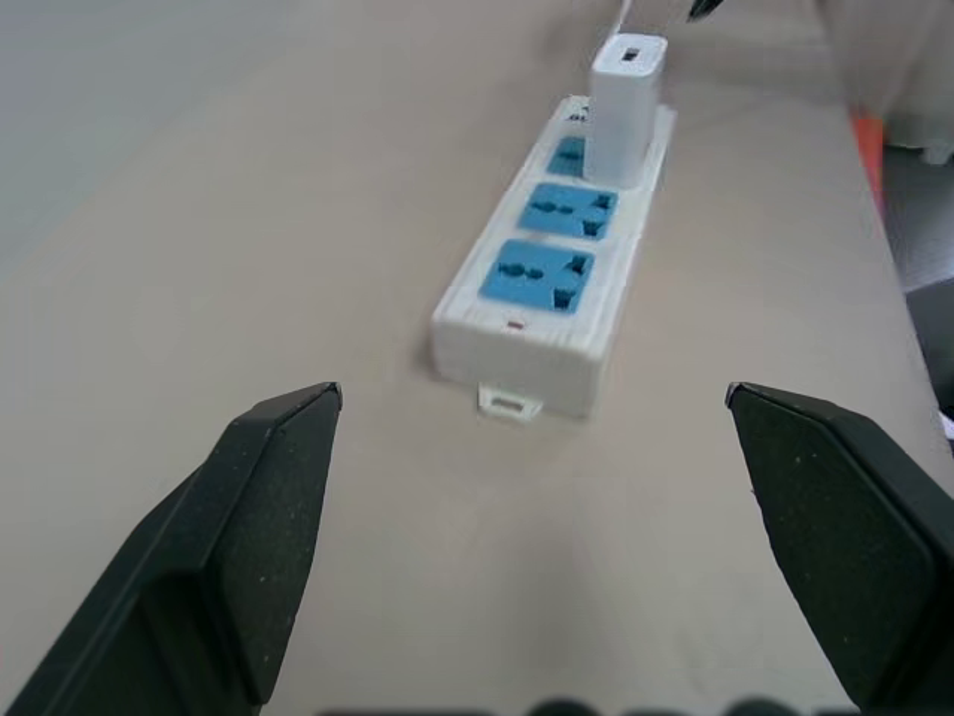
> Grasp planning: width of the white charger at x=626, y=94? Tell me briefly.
Best guess: 1.0 inches.
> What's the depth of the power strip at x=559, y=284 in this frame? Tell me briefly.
7.6 inches.
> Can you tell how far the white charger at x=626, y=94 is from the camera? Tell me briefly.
8.1 inches, roughly.
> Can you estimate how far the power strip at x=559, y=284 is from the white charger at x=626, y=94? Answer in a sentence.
They're about 2.9 inches apart.
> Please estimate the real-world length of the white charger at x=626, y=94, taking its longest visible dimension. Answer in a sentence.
My estimate is 2.1 inches.
